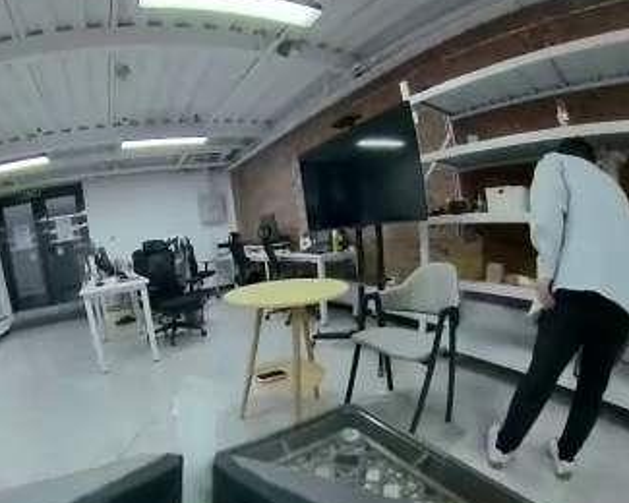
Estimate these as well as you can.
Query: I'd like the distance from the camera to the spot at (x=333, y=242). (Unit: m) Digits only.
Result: 3.40
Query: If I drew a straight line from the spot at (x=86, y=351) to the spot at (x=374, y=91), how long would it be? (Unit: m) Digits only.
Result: 4.25
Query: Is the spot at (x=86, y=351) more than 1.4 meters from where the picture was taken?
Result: yep
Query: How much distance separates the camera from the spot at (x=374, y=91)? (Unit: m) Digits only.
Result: 3.18
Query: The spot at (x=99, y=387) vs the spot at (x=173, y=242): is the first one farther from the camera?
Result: nope
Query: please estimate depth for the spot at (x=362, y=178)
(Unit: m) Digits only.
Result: 2.22
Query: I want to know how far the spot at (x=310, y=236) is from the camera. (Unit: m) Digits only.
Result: 4.18
